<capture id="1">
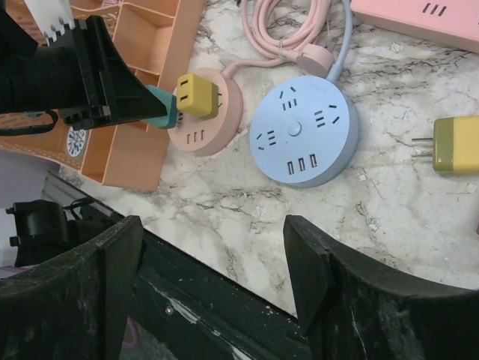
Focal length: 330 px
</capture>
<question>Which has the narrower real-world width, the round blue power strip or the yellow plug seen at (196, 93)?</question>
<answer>The yellow plug.</answer>
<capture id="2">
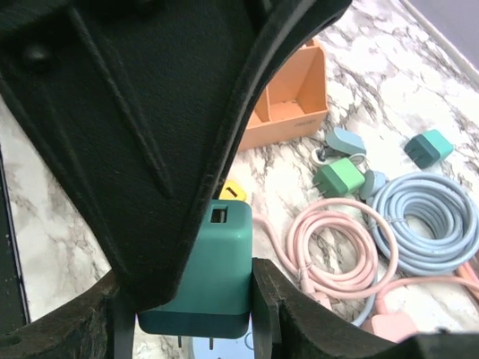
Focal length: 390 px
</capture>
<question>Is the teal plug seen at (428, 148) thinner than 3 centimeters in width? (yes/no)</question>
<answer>No.</answer>
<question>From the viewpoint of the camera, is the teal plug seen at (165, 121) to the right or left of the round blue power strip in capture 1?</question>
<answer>Left.</answer>
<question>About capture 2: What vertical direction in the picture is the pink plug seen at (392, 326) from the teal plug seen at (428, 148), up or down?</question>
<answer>Down.</answer>
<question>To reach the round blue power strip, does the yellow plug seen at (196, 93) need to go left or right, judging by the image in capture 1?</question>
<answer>Right.</answer>
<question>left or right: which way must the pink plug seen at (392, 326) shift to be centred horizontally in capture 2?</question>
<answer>Left.</answer>
